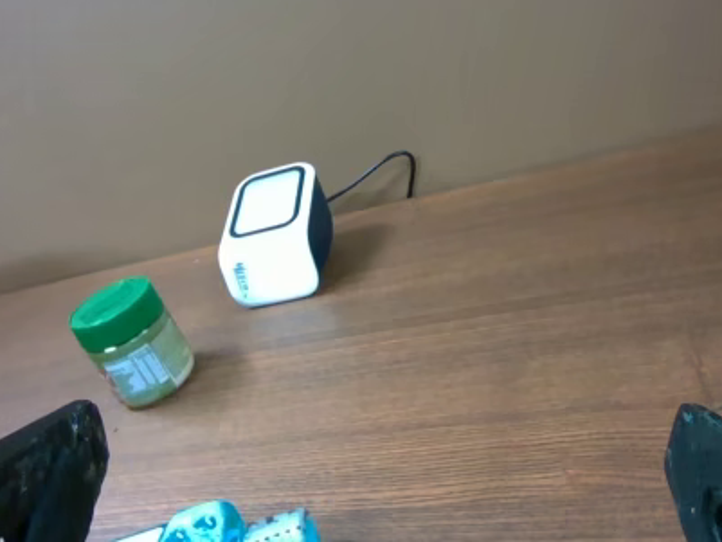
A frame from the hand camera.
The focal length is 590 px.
### What's the depth of the jar in this frame?
~42.8 cm

### Longest visible extent of the jar?
~9.6 cm

